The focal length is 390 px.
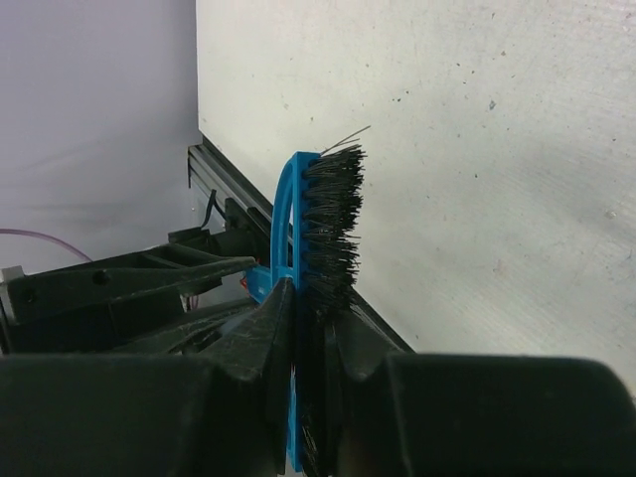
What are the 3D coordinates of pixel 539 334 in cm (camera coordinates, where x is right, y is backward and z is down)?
(14.7, -25.5, 6.4)

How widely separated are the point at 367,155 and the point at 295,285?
250mm

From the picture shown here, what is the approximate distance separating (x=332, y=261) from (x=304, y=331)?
0.02 meters

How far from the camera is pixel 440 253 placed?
1.014 feet

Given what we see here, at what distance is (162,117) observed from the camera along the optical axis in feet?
2.33

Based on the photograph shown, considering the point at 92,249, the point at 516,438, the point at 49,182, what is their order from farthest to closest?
the point at 92,249, the point at 49,182, the point at 516,438

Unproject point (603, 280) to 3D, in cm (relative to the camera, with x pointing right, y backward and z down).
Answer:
(16.1, -21.6, 2.4)

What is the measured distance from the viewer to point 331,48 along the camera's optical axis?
0.36 metres

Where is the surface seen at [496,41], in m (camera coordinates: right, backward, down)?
(0.110, -0.235, -0.119)

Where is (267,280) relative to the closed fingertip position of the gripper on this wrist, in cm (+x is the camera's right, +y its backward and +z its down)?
(-2.3, -6.1, 0.5)

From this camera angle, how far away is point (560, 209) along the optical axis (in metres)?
0.23

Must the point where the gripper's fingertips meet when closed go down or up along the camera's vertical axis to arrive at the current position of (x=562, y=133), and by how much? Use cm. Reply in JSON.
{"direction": "up", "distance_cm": 7.7}

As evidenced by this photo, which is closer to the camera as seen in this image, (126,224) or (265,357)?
(265,357)

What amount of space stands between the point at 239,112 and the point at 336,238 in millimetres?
480

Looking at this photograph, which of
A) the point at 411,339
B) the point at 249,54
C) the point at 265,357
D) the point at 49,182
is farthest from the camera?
the point at 49,182

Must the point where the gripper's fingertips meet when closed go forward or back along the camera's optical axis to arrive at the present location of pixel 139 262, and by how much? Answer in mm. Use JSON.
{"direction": "forward", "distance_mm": 102}

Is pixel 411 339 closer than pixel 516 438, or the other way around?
pixel 516 438

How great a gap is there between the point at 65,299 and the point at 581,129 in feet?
0.95

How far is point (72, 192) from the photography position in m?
0.69

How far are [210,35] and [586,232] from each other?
1.831 ft

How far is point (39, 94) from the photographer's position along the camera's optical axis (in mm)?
590

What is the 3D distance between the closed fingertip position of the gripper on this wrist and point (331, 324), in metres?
0.05

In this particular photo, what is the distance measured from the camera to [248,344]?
0.08 m

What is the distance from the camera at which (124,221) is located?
776 mm

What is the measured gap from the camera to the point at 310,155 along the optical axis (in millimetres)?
129

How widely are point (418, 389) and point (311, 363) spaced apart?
0.09m

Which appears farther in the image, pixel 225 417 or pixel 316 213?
pixel 316 213
